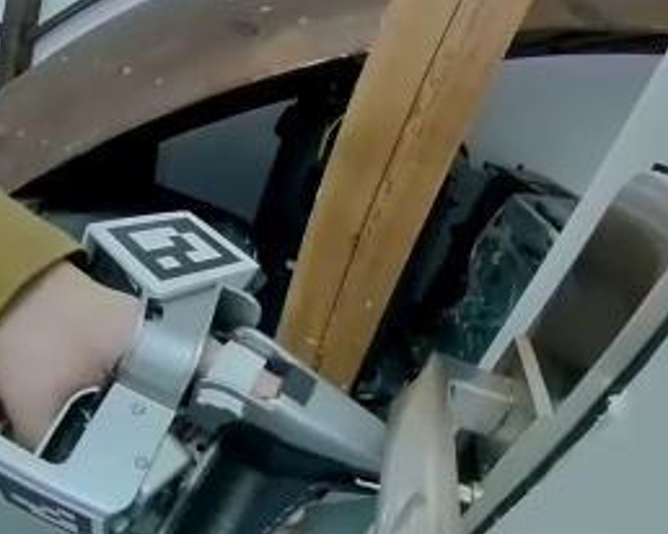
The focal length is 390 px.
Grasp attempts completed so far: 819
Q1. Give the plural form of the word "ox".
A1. Oxen

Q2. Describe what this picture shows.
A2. A hand wearing a grey gripper device with black-and-white square markers reaches toward a shiny metal bar, with wooden beams and dark, bag-like items behind it.

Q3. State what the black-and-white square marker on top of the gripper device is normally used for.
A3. It is normally used to let a camera track the device's position and orientation.

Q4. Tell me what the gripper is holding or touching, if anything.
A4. It appears to be touching a smooth, shiny metal bar that looks like a handle.

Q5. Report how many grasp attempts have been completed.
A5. 819 grasp attempts have been completed.

Q6. Is the point at [412, 470] in front of the spot at pixel [242, 426], as seen from the camera?
A6. Yes.

